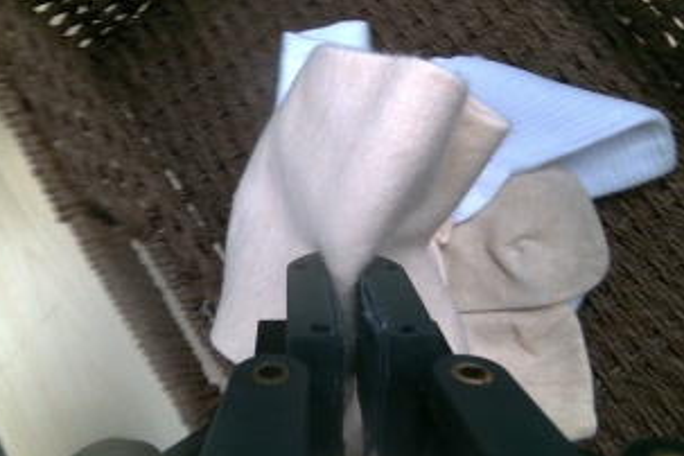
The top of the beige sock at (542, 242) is 31 mm above the table.
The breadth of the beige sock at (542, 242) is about 67 mm.
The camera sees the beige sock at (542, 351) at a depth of 214 mm.
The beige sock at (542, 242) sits 210 mm from the camera.
